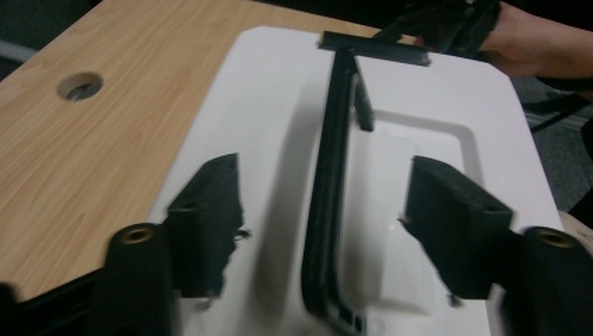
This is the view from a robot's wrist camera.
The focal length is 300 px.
Distance of the spot at column 20, row 256 relative to the handle at column 333, row 189?
=> About 293 mm
Compare the depth of the spot at column 382, row 213 and the handle at column 333, row 189; which is closer to the camera?
=> The handle at column 333, row 189
which is nearer, the spot at column 417, row 48 or the spot at column 20, row 256
=> The spot at column 417, row 48
Is the spot at column 39, row 76 farther from the camera than the spot at column 20, row 168, or is it the other way around?
=> The spot at column 39, row 76
Which is at a greater distance from the camera, the spot at column 218, row 109 or the spot at column 111, row 60?
=> The spot at column 111, row 60
